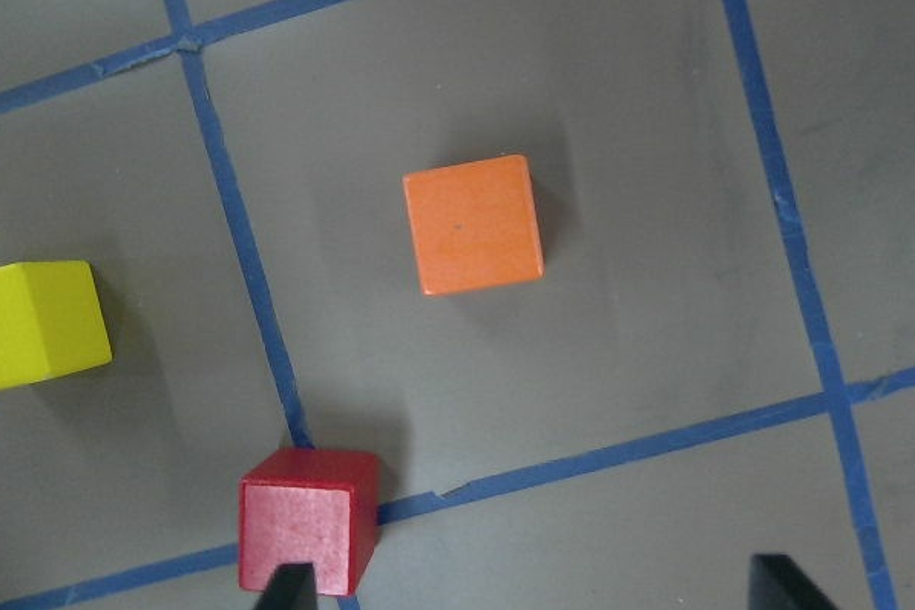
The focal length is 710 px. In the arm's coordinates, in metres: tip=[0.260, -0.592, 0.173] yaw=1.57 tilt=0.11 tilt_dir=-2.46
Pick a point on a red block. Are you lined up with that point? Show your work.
Red block: pixel (307, 500)
Going straight down, the gripper lands at: (528, 430)
Offset right in the image ≈ -0.091 m
Offset up in the image ≈ -0.019 m
Image right, in the arm's axes = (cos(yaw), sin(yaw)) = (cos(1.57), sin(1.57)) = (0.001, 1.000)
Image up, in the arm's axes = (-sin(yaw), cos(yaw)) = (-1.000, 0.001)
Move = offset right · image right + offset up · image up = -0.091 · (0.001, 1.000) + (-0.019) · (-1.000, 0.001) = (0.019, -0.091) m
Goal = tip + move = (0.260, -0.592) + (0.019, -0.091) = (0.279, -0.683) m
Length of the move = √(0.019² + (-0.091)²) = 0.093 m
Lined up (within 0.02 m)? 0.093 ≥ 0.02, so no
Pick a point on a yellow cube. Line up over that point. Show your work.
Yellow cube: pixel (45, 331)
Going straight down, the gripper lands at: (528, 430)
Offset right in the image ≈ -0.201 m
Offset up in the image ≈ 0.052 m
Image right, in the arm's axes = (cos(yaw), sin(yaw)) = (cos(1.57), sin(1.57)) = (0.001, 1.000)
Image up, in the arm's axes = (-sin(yaw), cos(yaw)) = (-1.000, 0.001)
Move = offset right · image right + offset up · image up = -0.201 · (0.001, 1.000) + 0.052 · (-1.000, 0.001) = (-0.052, -0.201) m
Goal = tip + move = (0.260, -0.592) + (-0.052, -0.201) = (0.208, -0.793) m
Length of the move = √((-0.052)² + (-0.201)²) = 0.208 m
Lined up before the move (within 0.02 m)? 0.208 ≥ 0.02, so no
